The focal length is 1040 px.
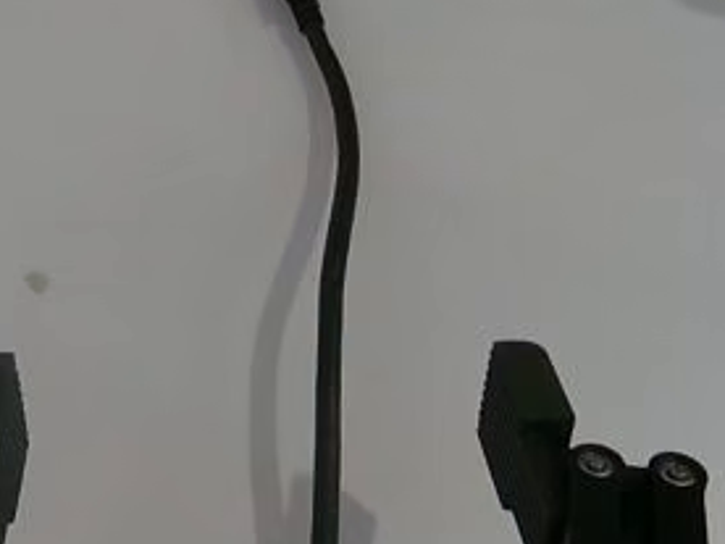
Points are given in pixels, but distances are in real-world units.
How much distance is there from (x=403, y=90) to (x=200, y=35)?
56mm

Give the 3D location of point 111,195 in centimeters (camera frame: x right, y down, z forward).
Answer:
(-6.1, -1.9, 24.9)

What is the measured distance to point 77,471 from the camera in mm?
218

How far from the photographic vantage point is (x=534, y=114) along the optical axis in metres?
0.281

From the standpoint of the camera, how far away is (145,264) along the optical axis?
242 millimetres

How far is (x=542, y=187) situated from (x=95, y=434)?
0.127 meters

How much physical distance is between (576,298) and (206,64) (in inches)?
4.38

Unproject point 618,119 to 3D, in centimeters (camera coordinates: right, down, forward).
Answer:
(6.6, -4.0, 28.4)

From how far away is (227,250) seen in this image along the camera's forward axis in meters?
0.248

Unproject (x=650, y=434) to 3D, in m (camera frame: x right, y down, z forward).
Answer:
(0.065, 0.037, 0.244)

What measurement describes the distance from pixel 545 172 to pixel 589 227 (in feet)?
0.060

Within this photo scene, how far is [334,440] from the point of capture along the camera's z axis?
229 mm

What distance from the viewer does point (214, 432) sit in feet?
0.745

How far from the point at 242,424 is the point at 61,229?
6.5 centimetres

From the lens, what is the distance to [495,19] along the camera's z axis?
29.3 cm

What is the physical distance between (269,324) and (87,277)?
4.4 centimetres

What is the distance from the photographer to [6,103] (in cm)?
25.6

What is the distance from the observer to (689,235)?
272 mm
